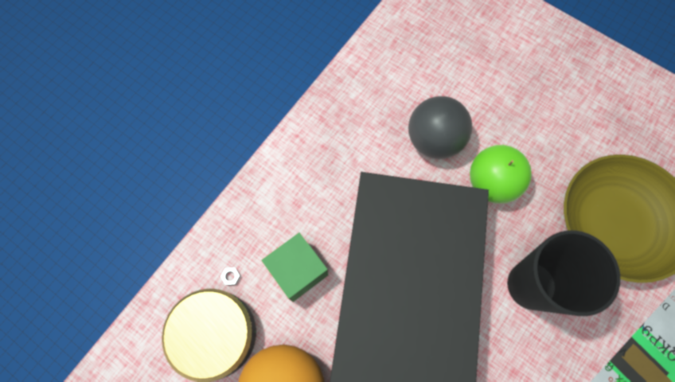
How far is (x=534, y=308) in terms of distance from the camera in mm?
461

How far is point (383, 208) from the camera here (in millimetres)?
470

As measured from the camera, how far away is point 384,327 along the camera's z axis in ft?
1.438

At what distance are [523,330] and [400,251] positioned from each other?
6.10 inches

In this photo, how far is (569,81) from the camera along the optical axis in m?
0.571

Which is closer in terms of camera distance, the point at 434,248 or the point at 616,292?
the point at 616,292

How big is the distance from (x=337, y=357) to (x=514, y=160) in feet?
0.834

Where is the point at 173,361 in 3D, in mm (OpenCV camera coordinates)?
(-151, 157, 451)

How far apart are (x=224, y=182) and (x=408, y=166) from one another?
0.872 meters

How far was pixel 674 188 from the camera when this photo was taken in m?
0.506

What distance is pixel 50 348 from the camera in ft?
3.949

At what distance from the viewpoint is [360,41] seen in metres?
0.589

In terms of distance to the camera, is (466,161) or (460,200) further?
(466,161)

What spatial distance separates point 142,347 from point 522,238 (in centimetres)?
40.5

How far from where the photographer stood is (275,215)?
527 mm

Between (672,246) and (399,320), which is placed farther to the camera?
(672,246)

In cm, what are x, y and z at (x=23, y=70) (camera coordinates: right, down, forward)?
(-91.8, -35.2, 143.1)
